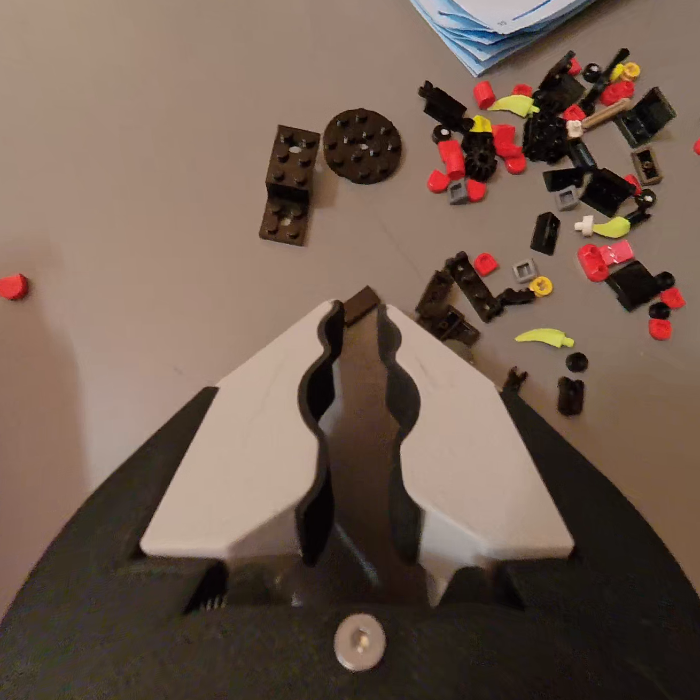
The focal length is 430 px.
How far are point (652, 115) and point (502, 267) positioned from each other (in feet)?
0.32

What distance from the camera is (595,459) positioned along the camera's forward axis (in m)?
0.16

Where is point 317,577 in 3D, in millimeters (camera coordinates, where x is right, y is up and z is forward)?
(-10, -75, 141)

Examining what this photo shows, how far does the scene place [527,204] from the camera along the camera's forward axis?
0.18 metres

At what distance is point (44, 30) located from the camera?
17.3 centimetres

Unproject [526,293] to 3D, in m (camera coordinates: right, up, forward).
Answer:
(0.068, 0.021, 0.160)

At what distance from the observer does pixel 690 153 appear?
0.615 feet

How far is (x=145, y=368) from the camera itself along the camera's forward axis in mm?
150

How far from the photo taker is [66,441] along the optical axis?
144mm

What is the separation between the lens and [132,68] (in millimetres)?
173

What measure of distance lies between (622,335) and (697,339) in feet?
0.11

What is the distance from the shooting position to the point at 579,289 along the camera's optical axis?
170 millimetres

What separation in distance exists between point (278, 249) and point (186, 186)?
4.2cm

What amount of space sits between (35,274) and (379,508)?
14.3 centimetres

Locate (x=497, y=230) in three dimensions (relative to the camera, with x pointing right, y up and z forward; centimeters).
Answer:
(6.1, 4.8, 17.2)

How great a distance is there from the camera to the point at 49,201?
0.523 ft
